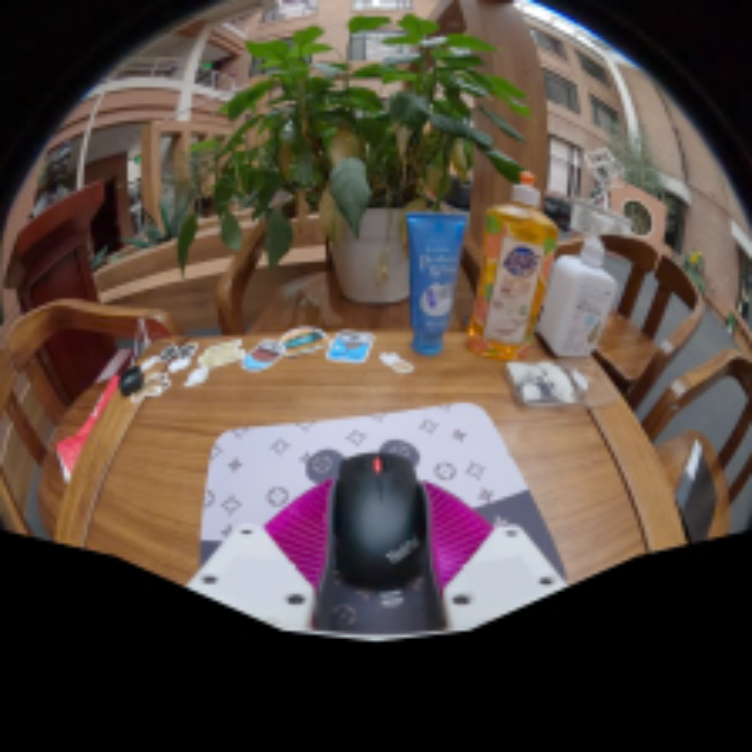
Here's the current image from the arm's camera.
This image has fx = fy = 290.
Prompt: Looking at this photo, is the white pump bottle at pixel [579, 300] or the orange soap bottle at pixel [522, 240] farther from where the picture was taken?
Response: the white pump bottle

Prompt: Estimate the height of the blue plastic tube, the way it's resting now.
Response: 153 millimetres

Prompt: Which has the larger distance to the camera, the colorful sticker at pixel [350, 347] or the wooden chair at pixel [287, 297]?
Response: the wooden chair

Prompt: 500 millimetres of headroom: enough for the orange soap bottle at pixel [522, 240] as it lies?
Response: yes

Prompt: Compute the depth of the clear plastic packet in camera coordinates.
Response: 284 millimetres

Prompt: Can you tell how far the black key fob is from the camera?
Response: 277 millimetres

